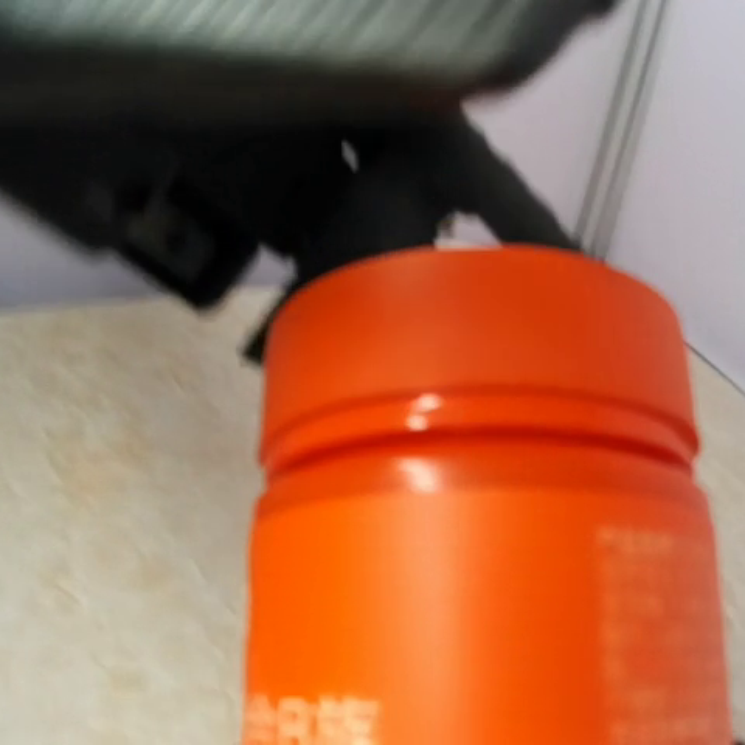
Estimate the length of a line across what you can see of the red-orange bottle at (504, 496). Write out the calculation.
Physical span ~ 4.3 cm
Edge pixels: (263, 496), (703, 496)
Span in the image = 703 - 263 = 440 px
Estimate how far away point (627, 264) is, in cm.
91.9
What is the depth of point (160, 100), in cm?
5.4
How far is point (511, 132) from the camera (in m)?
0.823
